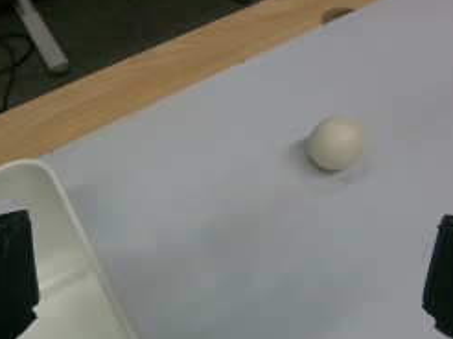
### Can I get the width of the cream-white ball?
Approximately 3.8 cm.

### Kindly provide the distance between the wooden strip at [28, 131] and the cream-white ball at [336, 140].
Best guess: 28.3 cm.

